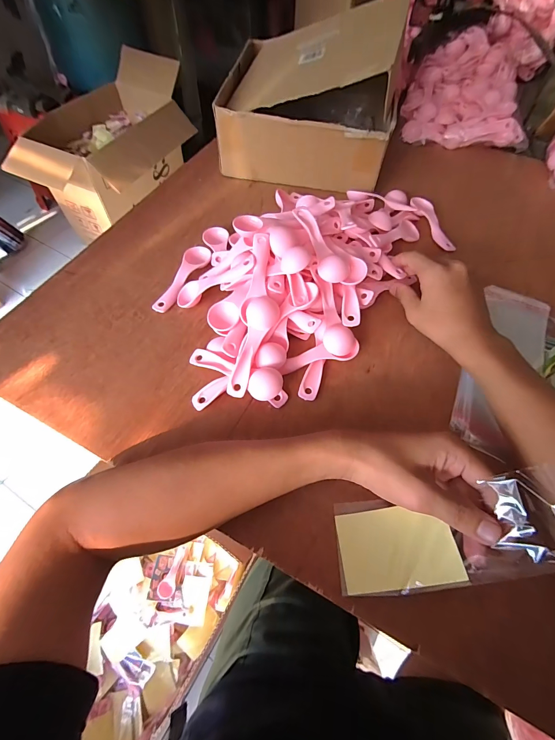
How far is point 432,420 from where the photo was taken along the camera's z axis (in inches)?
13.35

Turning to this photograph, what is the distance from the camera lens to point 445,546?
24.5 cm

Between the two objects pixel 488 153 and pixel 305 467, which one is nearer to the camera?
pixel 305 467

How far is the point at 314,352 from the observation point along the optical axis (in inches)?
14.45

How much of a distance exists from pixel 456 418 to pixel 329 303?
183 mm

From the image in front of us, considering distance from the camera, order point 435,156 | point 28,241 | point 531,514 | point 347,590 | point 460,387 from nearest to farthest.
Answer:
point 531,514, point 347,590, point 460,387, point 435,156, point 28,241

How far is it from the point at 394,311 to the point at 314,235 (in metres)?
0.14

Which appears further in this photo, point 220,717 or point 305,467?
point 220,717

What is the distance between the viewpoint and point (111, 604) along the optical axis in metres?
0.76

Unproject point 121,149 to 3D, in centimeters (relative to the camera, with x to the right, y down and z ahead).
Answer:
(-78.2, -110.3, 163.8)

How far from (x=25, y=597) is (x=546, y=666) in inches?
14.20

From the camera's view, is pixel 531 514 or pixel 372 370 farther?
pixel 372 370

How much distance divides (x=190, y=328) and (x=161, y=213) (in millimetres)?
235

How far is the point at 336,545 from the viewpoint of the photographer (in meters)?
0.28

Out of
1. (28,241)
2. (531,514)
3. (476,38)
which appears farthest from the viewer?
(28,241)

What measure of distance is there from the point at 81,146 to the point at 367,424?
2.15 meters

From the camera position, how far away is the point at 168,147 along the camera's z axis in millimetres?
1825

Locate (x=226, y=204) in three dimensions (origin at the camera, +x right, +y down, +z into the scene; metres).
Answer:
(-0.082, -0.264, 0.522)

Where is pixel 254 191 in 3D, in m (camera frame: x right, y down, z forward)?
(-0.039, -0.296, 0.544)

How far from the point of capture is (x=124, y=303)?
419 millimetres

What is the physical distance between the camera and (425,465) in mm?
248

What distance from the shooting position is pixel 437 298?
1.119 feet

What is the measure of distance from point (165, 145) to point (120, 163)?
36.2 cm
